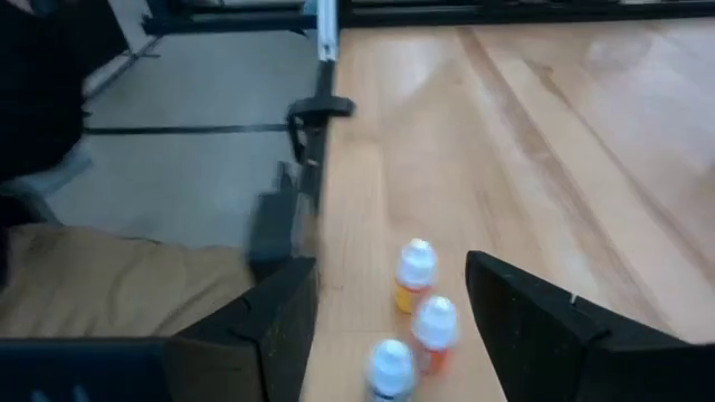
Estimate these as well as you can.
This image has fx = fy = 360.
**What's the camera depth reading for the white-capped bottle @ 416,278? In mm, please.**
173

**Gripper needs to face the white cap @ 436,328. What's the shift across and up/down? In mm, please. Count right and down as positive.**
21, 44

**how much do we shift the wrist sideways to center the fingers on the white-capped bottle @ 416,278
In mm, please. Use signs: + is right.**
16

**According to the camera on the gripper, do we move up or down to point at the white-capped bottle @ 416,278?**
down

